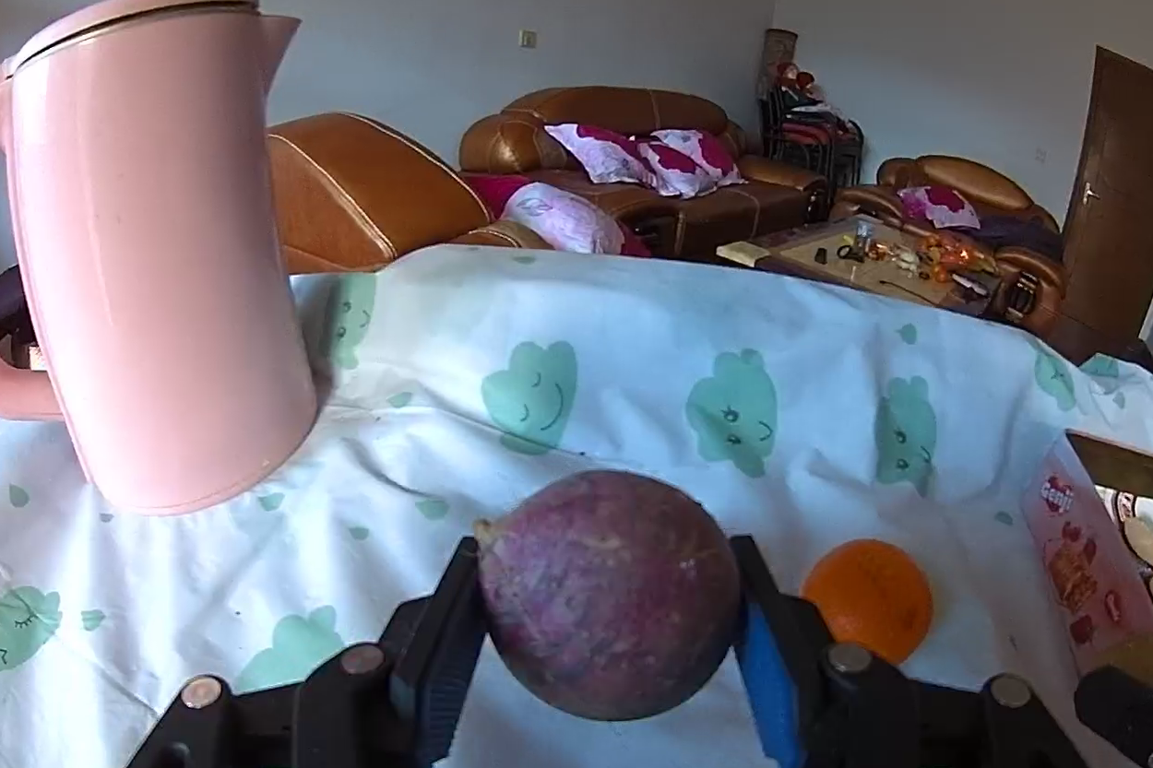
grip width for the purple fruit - 4.3 centimeters.
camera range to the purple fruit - 8.4 centimeters.
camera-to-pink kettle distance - 18.1 centimeters.
